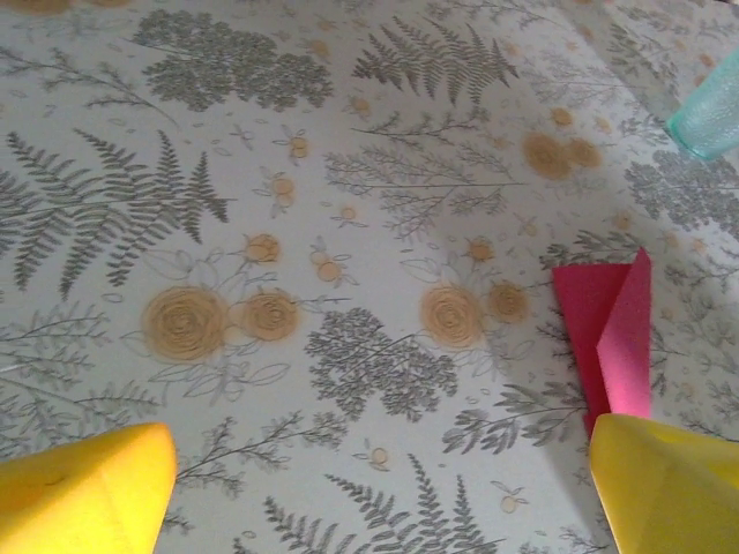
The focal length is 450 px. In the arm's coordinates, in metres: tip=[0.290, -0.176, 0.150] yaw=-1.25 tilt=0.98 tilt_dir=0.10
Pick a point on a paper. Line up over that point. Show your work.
Paper: pixel (604, 297)
Spot straight below the gripper: (292, 484)
Error right in the image ≈ 0.197 m
Error up in the image ≈ 0.116 m
Image right, in the arm's axes = (cos(yaw), sin(yaw)) = (cos(-1.25), sin(-1.25)) = (0.315, -0.949)
Image up, in the arm's axes = (-sin(yaw), cos(yaw)) = (0.949, 0.315)
Move = error right × image right + error up × image up = 0.197 × (0.315, -0.949) + 0.116 × (0.949, 0.315) = (0.172, -0.150) m
New position = tip + move = (0.290, -0.176) + (0.172, -0.150) = (0.462, -0.326) m
Length of the move = √(0.172² + (-0.150)²) = 0.228 m
Lined up before the move (within 0.02 m)? 0.228 ≥ 0.02, so no
